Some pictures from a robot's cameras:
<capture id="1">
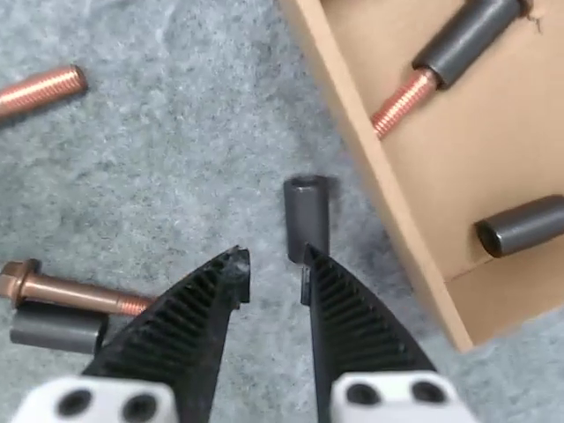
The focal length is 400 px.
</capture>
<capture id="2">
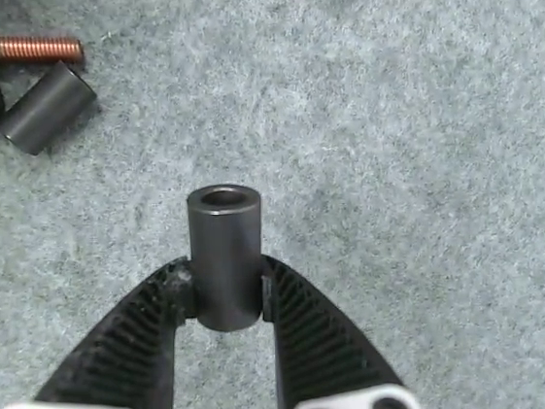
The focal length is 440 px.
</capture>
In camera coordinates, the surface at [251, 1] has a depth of 18.7 cm.
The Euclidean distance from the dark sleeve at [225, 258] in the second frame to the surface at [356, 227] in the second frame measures 12.0 cm.
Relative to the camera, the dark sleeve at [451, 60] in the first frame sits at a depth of 14.9 cm.
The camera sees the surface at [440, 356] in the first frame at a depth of 21.2 cm.
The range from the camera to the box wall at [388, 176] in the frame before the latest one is 13.0 cm.
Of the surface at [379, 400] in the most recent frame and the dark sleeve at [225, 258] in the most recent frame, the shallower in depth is the surface at [379, 400] in the most recent frame.
